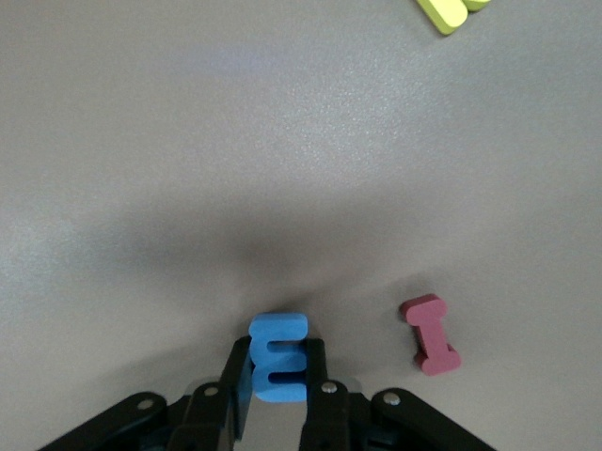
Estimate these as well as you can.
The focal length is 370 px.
Point (153,407) to point (119,132), how far in inches?
=> 4.0 inches
how far away is point (136,359) from the camera in this shot
(Unit: inches)
=> 6.1 inches
Which of point (153,407) and point (119,132) is at the greater distance from the camera?
=> point (119,132)
please estimate depth for point (434,368)
(Unit: inches)
=> 5.9 inches
Is point (271,303) out past 5 inches from the camera? (yes/no)
=> yes
From the camera, how far is point (390,384) in inches?
=> 6.2 inches
From this vantage point, how far off is point (385,268) in inches?
=> 5.9 inches
What's the as-the-crow-flies distance from point (271,303) to point (434,368) in inches?
=> 2.8 inches
